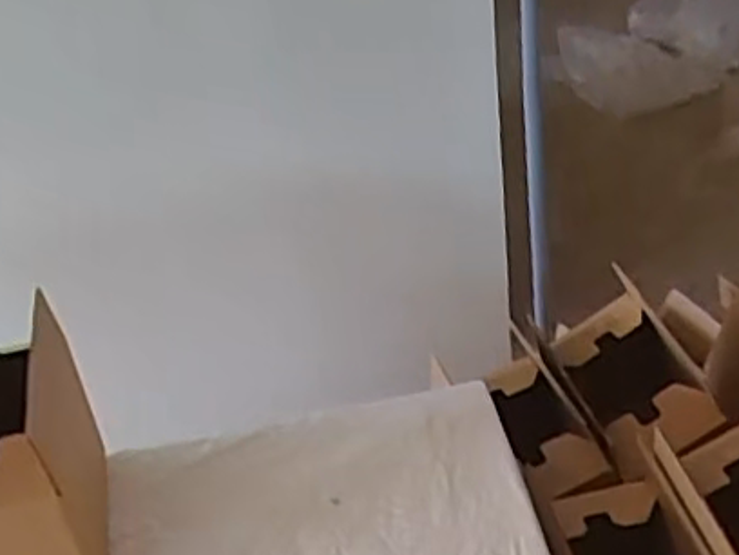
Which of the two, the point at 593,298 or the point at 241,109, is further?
the point at 593,298

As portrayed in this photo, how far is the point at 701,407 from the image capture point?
40.81 inches

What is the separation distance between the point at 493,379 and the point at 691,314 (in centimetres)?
37.5

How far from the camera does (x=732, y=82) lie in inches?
96.72

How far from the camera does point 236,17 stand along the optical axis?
29.83 inches

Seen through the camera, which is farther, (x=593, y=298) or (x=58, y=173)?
(x=593, y=298)

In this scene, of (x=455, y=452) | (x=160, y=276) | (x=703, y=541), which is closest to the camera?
(x=703, y=541)

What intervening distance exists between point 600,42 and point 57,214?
1.800m

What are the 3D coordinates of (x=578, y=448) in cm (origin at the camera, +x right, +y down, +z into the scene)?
(20.7, 17.0, 101.8)

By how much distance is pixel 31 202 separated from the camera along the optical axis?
3.834 ft

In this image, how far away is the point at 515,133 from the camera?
1.047m

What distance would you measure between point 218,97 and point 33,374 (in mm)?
270

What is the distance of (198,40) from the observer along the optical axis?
80.5 centimetres

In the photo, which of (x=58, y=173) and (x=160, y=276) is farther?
(x=160, y=276)

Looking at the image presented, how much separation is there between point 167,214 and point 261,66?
322 millimetres

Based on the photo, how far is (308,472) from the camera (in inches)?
36.82

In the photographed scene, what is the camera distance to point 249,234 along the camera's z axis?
3.771 ft

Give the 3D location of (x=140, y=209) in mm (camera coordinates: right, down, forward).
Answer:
(-239, -71, 1136)

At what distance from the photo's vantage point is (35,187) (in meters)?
1.141

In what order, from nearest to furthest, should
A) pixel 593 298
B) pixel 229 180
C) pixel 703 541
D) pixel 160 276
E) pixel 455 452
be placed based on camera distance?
pixel 703 541, pixel 455 452, pixel 229 180, pixel 160 276, pixel 593 298

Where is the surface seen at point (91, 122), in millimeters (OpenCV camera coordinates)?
(-255, -143, 1004)

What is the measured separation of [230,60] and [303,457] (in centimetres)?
35.3

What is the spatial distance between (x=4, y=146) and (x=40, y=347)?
0.985 ft
